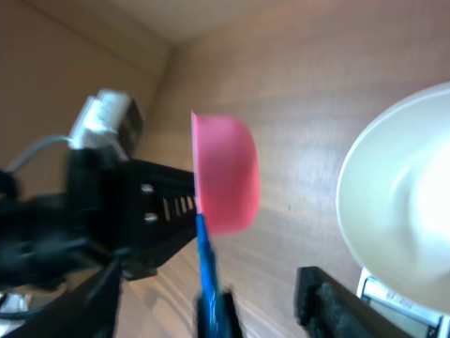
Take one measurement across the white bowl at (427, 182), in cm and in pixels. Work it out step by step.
Physical span ≈ 16.5 cm
Edges: (426, 89), (426, 306)
Span in pixels = 306 − 89 = 217 px
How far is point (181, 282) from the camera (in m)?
0.56
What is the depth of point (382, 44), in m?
0.40
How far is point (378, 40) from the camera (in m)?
0.40
